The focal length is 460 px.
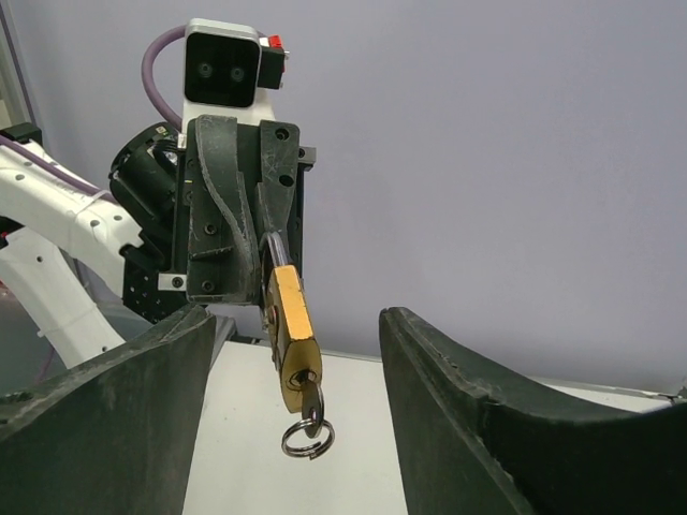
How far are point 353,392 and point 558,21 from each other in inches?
21.65

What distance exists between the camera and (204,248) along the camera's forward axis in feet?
0.721

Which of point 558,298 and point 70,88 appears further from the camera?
point 558,298

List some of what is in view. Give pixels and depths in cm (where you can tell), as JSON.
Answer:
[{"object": "key", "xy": [311, 398], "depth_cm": 13.4}, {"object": "split ring", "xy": [308, 438]}]

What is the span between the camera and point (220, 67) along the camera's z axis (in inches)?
10.07

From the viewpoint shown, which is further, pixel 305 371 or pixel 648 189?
pixel 648 189

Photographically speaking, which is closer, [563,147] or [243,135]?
[243,135]

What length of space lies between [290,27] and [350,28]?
0.074 m

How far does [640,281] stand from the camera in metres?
0.692

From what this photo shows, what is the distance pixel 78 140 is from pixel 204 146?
57.2 cm

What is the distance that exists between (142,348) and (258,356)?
690mm

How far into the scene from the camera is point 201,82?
0.258m

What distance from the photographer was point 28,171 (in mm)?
383

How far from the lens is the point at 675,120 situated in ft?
1.891

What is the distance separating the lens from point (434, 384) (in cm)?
9.2

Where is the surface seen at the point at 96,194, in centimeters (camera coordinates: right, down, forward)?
(-21.6, -5.5, 38.5)

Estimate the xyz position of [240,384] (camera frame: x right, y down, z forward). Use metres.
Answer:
(-0.160, 0.197, 0.707)

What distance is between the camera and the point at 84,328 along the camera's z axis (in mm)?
474
